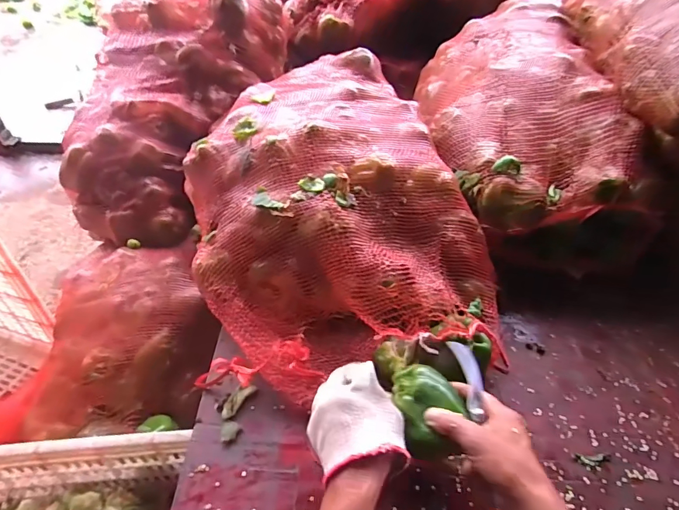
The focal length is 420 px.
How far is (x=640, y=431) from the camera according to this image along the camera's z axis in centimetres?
55.0

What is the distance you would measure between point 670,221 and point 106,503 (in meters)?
1.044

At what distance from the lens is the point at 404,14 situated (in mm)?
1245

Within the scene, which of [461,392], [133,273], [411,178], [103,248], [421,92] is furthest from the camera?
[421,92]

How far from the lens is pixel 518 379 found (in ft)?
2.003

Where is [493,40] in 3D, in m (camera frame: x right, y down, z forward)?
(0.343, -0.477, 0.925)

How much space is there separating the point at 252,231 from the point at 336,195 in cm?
13.7

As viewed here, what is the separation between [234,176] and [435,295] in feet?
1.204

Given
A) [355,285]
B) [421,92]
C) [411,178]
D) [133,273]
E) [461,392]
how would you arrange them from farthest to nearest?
[421,92], [133,273], [411,178], [355,285], [461,392]

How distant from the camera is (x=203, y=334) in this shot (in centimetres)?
77.1

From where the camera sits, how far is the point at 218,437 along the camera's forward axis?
0.550 metres

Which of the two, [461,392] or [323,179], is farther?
[323,179]

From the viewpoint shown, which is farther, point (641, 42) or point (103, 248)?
point (103, 248)

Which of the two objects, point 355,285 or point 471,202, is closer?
point 355,285

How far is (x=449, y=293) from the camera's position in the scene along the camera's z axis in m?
0.596

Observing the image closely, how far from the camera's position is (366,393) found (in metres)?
0.425

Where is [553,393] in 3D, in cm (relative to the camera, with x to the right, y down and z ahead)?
(30.7, 19.9, 59.6)

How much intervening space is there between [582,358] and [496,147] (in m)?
0.366

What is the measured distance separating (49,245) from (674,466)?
157.9 centimetres

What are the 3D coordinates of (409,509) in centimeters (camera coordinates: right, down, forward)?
(8.3, 30.0, 49.0)

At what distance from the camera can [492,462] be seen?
39.7 cm

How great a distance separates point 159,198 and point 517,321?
72.2 cm

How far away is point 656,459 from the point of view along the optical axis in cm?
52.2
